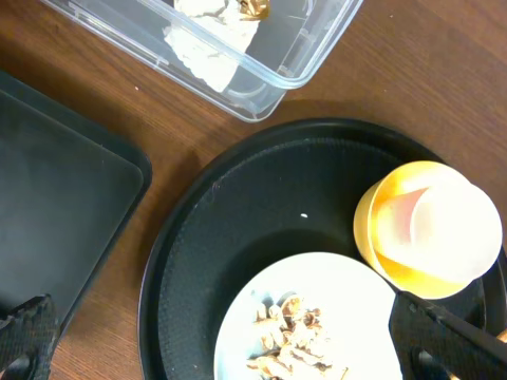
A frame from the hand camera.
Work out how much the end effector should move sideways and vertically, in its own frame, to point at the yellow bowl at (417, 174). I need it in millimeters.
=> The gripper should go 171 mm to the right and 48 mm down.
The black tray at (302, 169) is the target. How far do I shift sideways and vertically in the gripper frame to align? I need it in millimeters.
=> Aligning the claw with the black tray at (302, 169) in the tool frame takes 74 mm to the right and 56 mm down.
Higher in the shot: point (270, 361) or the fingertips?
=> The fingertips are higher in the shot.
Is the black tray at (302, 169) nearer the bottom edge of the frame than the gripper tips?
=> No.
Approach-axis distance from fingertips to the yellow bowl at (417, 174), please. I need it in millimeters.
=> About 210 mm along the axis.
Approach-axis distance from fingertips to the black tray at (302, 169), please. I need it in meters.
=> 0.239 m along the approach axis.
